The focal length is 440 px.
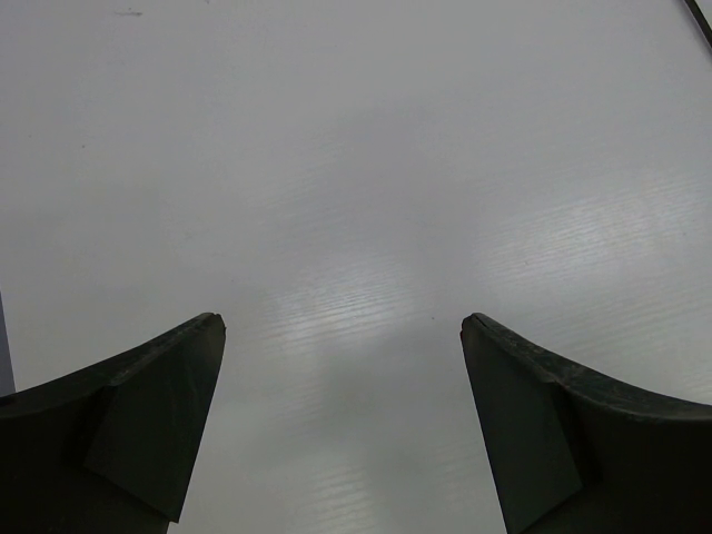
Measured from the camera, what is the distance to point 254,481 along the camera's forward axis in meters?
0.263

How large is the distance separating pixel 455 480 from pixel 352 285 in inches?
5.18

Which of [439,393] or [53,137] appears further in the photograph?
[53,137]

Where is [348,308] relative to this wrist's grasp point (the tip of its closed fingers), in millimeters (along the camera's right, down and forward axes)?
(-1, 6, 123)

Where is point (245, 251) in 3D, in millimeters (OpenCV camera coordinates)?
(-74, -14, 282)

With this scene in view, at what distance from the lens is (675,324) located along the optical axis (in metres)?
0.260

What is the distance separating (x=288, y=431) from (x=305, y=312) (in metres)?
0.073

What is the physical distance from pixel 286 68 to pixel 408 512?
0.970ft

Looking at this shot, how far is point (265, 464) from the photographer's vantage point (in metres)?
0.264

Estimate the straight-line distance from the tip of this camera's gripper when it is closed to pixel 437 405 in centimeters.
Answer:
14.0

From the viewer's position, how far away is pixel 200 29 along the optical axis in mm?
306

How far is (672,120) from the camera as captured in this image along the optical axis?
0.276 metres

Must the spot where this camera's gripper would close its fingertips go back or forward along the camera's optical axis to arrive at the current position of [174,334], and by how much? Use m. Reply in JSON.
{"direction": "back", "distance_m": 0.028}

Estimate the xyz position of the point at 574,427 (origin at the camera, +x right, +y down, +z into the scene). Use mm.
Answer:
(37, 27, 75)

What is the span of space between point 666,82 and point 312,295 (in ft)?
0.878

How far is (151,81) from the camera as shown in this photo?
30.2 cm

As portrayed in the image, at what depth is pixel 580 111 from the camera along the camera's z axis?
11.04 inches

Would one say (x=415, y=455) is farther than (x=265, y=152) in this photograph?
No

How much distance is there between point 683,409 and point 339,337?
0.702ft

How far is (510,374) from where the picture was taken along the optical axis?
0.348 ft

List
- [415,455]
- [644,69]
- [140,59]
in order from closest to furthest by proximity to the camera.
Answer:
[415,455] → [644,69] → [140,59]

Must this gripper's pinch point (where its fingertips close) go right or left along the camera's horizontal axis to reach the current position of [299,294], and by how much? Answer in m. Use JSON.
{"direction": "left", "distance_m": 0.032}

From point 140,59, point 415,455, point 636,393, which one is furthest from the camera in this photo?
point 140,59

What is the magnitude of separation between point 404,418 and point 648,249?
0.183 metres

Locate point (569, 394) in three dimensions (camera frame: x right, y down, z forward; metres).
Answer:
(0.038, 0.022, 0.079)

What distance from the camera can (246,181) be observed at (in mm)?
288

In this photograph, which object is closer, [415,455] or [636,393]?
[636,393]
